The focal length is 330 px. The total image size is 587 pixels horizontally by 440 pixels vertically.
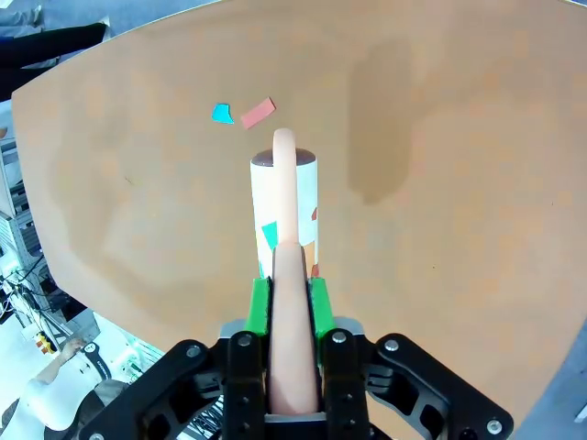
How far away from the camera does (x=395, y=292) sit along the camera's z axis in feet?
1.118

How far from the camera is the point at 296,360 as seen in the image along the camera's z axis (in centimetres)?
11.2

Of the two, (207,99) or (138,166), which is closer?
(207,99)

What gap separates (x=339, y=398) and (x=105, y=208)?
580 millimetres

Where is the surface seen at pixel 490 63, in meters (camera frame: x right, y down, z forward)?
(0.163, -0.135, 0.218)

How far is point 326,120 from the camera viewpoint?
306mm

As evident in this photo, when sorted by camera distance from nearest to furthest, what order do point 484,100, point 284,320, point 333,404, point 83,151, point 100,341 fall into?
1. point 333,404
2. point 284,320
3. point 484,100
4. point 83,151
5. point 100,341

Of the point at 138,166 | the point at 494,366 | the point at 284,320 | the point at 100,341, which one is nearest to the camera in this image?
the point at 284,320

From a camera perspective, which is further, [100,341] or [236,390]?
[100,341]

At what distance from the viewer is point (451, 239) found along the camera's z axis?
293mm

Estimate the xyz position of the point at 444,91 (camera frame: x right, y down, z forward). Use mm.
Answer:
(128, -115, 247)

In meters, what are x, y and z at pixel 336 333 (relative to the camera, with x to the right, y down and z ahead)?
(0.015, 0.039, 0.115)

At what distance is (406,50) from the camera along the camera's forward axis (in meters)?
0.247

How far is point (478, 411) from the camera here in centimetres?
7.6

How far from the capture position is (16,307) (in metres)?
1.860

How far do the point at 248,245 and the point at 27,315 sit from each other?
7.313 feet

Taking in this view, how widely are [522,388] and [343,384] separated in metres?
0.374

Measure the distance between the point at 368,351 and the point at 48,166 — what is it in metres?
0.792

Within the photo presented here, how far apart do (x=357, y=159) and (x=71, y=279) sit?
2.708ft

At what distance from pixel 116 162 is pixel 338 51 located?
39.0 centimetres

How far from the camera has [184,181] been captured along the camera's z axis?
42.1 centimetres

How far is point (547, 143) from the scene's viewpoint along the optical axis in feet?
0.718

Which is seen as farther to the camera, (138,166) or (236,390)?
(138,166)
